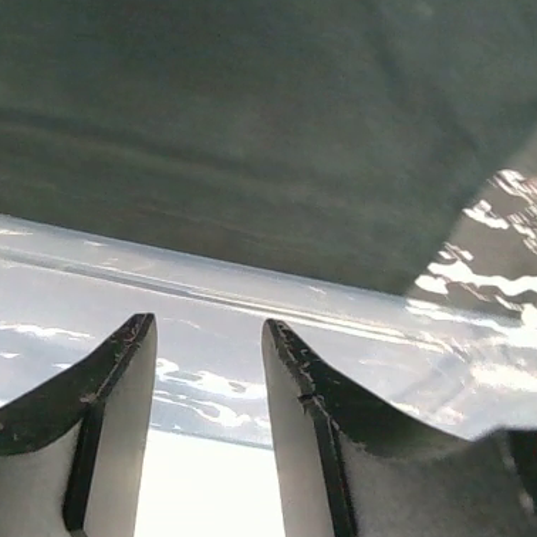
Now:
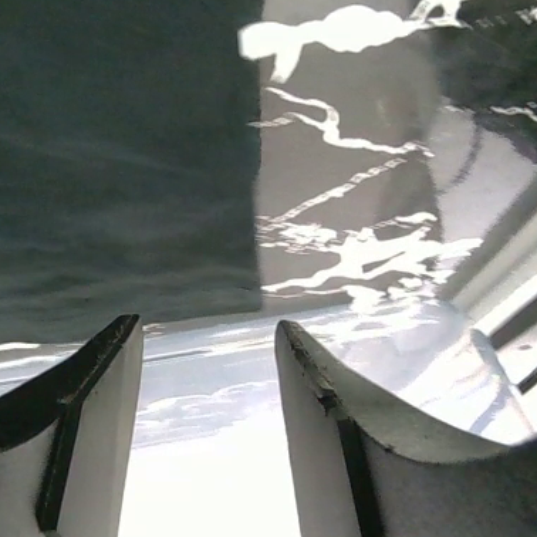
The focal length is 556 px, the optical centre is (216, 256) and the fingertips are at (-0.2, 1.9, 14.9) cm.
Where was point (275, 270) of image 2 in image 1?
[496, 259]
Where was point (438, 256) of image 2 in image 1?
out of view
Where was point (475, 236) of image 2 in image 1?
out of view
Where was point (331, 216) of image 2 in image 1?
out of view
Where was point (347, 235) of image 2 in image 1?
out of view
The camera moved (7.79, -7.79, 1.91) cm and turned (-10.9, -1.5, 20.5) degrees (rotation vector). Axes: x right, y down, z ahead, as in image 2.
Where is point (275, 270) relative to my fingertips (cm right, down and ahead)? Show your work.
Same point in image 1: (496, 259)
Lens distortion: small
With the camera's turn undone = (496, 259) rotated by (10.9, 1.5, -20.5) degrees = (488, 47)
Disparity in y = 47 - 270 = -223 px
Pixels from centre = 47 - 256 = -209 px
Depth = (focal length * move down - pixels from centre * move ahead) / disparity = (556 * (-7.79) - (-209) * 1.91) / (-223) = (-4331.24 - (-399.19)) / (-223) = -3932.05 / (-223) = 17.6 cm
Right of the camera = (x - centre x) * depth / focal length = (275 - 216) * 17.6 / 556 = 1.9 cm
Down from the camera = (y - centre y) * depth / focal length = (270 - 256) * 17.6 / 556 = 0.4 cm
Offset = (right, down, depth) - fingertips = (1.9, 0.4, 17.6) - (-0.2, 1.9, 14.9) = (2.1, -1.5, 2.7) cm
Would closing now pinch that exact spot? no
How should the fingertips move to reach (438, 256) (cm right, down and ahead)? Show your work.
Same point in image 1: out of view, so can't triangulate
Depth by eye ≈ 18.4 cm
Right of the camera = (x - centre x) * depth / focal length = (438 - 216) * 18.4 / 556 = 7.3 cm
Down from the camera = (y - centre y) * depth / focal length = (256 - 256) * 18.4 / 556 = 0.0 cm
Offset = (right, down, depth) - fingertips = (7.3, 0.0, 18.4) - (-0.2, 1.9, 14.9) = (7.5, -1.9, 3.5) cm
Would closing now pinch that exact spot? no
